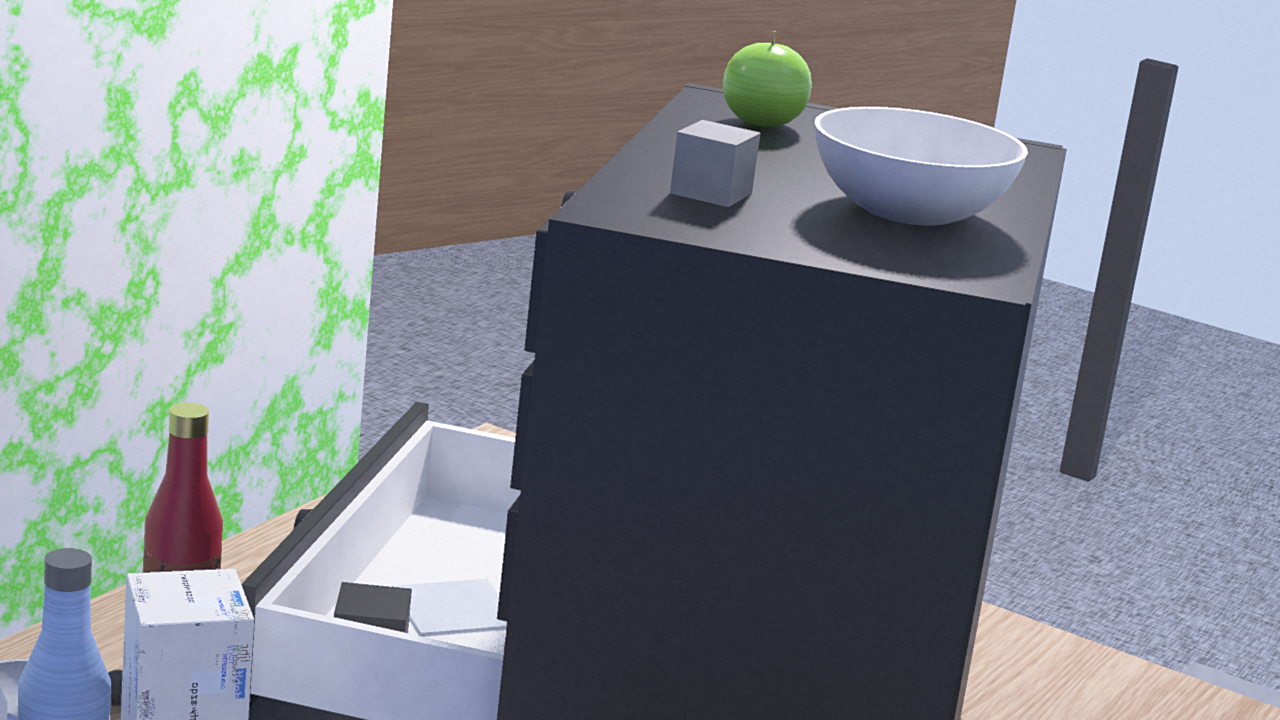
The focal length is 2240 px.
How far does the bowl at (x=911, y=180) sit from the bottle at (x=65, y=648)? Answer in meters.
0.63
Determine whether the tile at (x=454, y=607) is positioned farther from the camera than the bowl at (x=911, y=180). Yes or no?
Yes
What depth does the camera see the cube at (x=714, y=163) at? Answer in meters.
1.45
